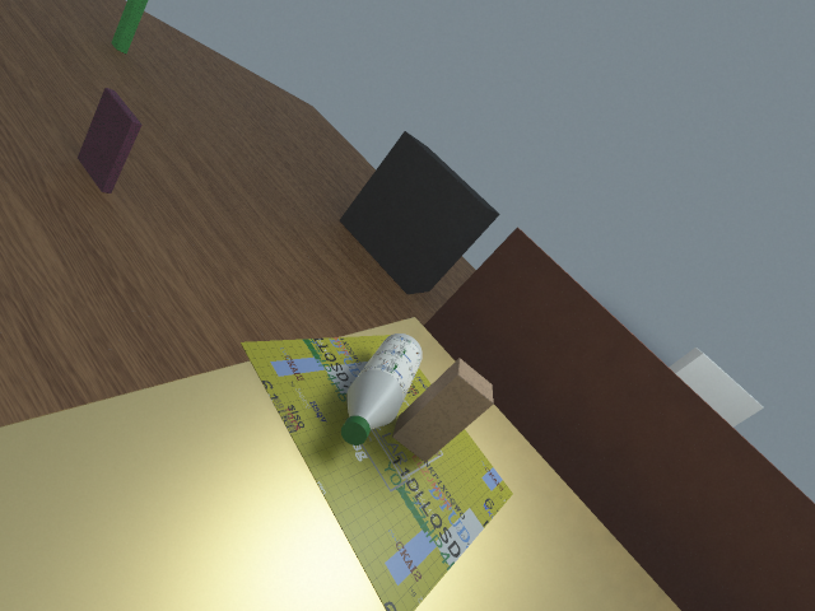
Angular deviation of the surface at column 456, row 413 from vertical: 0 deg
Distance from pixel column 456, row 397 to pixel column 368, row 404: 11 cm
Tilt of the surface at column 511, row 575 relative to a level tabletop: 0 deg
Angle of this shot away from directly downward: 69 deg
